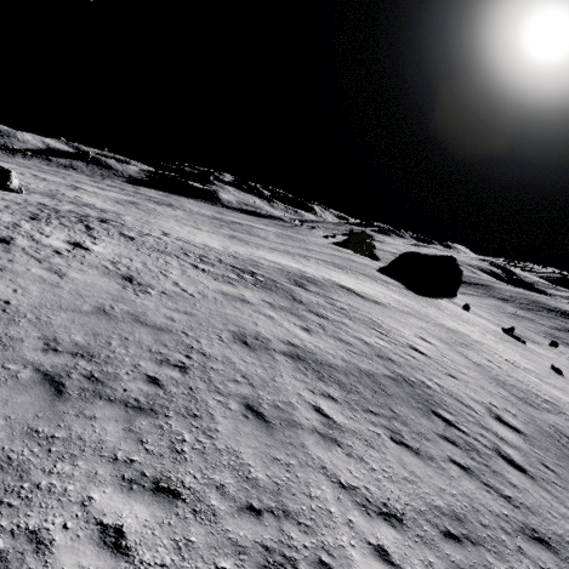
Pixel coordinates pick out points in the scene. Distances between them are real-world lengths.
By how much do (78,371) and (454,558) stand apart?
8.25m

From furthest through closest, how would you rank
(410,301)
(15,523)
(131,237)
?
(410,301)
(131,237)
(15,523)

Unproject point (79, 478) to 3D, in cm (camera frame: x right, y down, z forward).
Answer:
(-298, 287, 581)

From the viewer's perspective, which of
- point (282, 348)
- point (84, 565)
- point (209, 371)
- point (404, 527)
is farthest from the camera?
point (282, 348)

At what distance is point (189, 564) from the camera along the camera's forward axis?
196 inches

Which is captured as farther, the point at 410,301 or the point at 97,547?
the point at 410,301

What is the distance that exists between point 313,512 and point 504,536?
4.62 meters

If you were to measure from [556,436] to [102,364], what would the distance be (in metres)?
16.4

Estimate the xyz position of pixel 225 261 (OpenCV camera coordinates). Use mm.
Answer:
(-3787, -1418, 25838)

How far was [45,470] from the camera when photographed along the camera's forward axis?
5813 mm

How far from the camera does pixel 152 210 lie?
63.0 meters

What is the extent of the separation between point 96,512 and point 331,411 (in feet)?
20.1

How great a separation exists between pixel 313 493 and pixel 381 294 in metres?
29.5

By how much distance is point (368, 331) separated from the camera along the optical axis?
1906cm

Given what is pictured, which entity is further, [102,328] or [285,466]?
[102,328]

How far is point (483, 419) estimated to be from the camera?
13371mm

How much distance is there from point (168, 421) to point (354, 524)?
13.0 feet

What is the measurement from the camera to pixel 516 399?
55.3 ft

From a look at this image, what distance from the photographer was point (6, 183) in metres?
35.0

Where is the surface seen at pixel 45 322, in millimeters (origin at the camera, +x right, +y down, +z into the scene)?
(-5981, 989, 10232)

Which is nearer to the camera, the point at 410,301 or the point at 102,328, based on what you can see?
the point at 102,328

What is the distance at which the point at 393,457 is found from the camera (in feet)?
29.7

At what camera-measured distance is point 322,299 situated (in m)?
23.0
